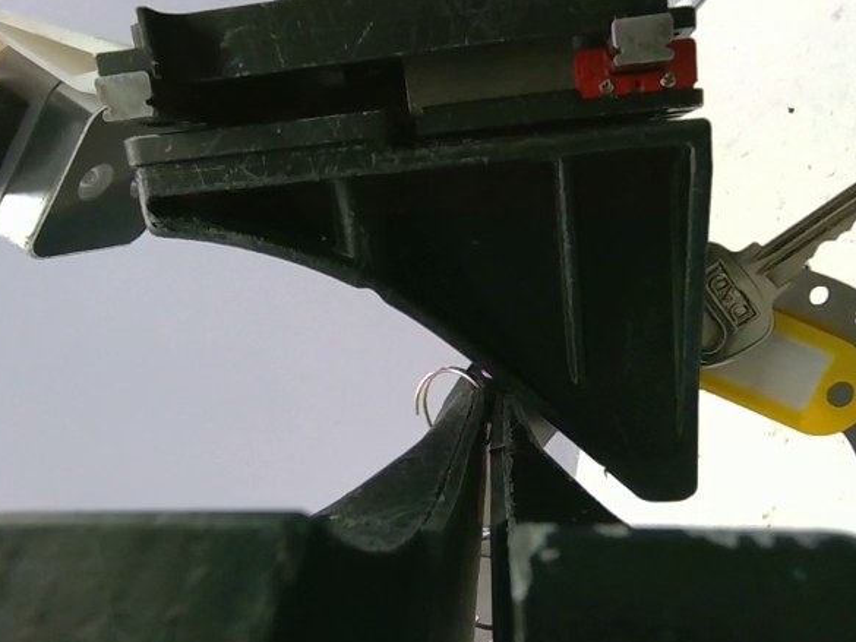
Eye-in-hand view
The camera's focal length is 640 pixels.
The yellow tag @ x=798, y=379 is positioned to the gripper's right.
